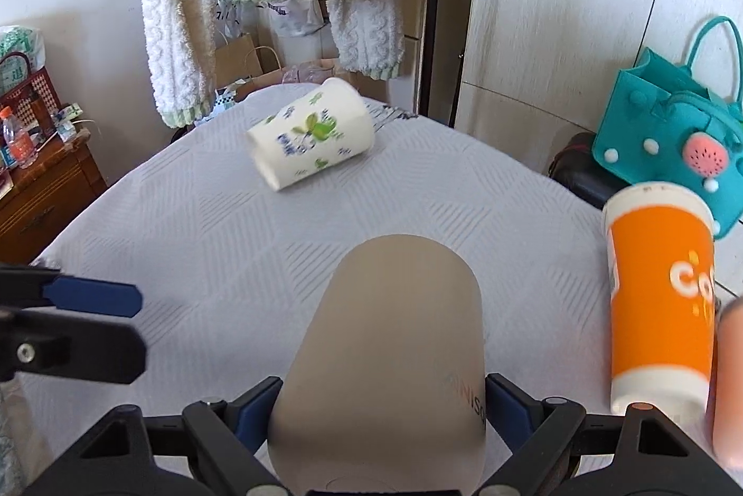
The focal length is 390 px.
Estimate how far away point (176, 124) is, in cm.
77.8
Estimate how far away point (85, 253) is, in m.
0.251
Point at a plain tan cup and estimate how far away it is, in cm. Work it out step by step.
Location: (388, 348)
Edge pixels: (291, 364), (484, 365)
Apparent size = √((484 − 291)² + (365 − 364)²) = 193 px
True size ≈ 6.3 cm
Depth = focal length × true size ÷ apparent size = 390 × 6.3 ÷ 193 = 12.7 cm
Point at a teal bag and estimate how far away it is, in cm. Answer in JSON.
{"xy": [689, 136], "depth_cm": 42.1}
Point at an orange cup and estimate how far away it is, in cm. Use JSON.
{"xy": [660, 300], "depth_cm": 17.3}
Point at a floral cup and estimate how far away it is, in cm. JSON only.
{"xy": [314, 134], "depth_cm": 25.8}
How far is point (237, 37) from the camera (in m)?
1.092
